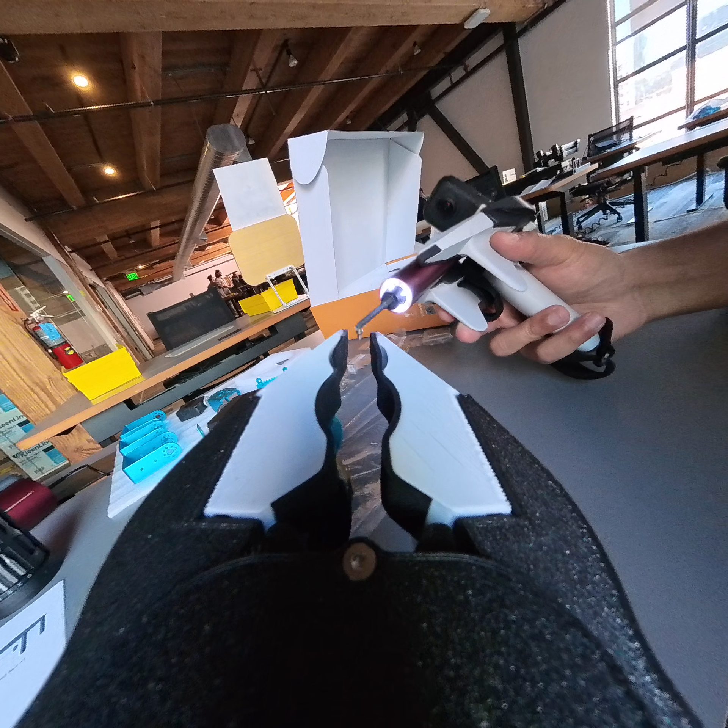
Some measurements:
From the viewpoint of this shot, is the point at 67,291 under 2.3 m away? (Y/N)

N.

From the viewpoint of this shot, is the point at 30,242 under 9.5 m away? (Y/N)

Y.

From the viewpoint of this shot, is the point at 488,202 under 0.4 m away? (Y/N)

Y.

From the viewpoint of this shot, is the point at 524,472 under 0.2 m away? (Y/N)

Y.

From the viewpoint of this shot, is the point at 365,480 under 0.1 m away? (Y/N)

N.

